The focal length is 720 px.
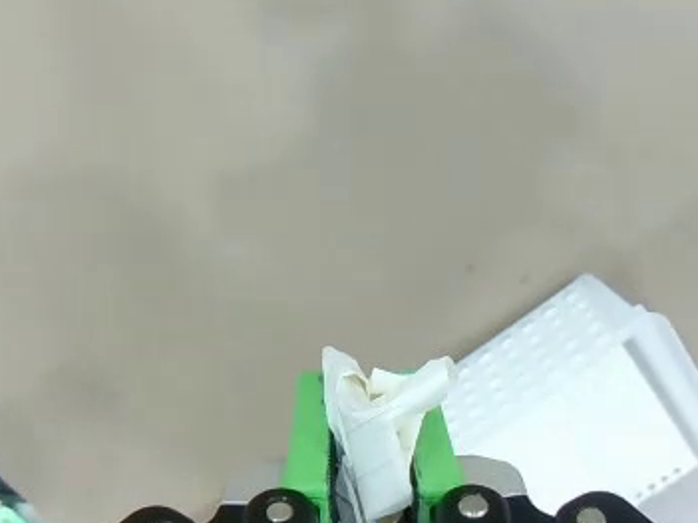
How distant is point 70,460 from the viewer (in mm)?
359

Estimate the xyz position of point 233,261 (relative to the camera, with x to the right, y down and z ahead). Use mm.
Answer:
(-51, 0, 319)

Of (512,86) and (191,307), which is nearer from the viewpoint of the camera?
(512,86)

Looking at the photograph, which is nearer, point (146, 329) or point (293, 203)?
point (293, 203)

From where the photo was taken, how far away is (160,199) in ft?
1.014

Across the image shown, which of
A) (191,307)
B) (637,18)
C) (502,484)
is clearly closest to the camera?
(502,484)

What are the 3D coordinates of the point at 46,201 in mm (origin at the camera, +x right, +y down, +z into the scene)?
(-137, -26, 308)

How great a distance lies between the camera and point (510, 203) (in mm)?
311

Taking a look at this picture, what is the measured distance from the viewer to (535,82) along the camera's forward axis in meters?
0.292

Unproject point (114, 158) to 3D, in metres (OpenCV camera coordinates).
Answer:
(-0.102, -0.044, 0.302)

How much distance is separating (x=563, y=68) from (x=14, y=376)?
11.86 inches

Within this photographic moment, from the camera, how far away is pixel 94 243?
316 mm

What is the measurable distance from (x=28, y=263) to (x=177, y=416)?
104 mm

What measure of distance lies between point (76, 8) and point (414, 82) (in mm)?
147

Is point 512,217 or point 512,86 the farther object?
point 512,217

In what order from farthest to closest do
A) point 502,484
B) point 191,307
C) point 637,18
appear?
point 191,307 → point 637,18 → point 502,484

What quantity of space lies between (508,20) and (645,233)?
11.8 cm

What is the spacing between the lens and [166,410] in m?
0.348

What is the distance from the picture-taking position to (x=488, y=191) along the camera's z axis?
0.309 meters

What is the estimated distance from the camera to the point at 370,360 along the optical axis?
1.111ft

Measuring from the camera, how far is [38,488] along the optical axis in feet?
1.204

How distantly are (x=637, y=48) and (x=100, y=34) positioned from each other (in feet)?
0.753
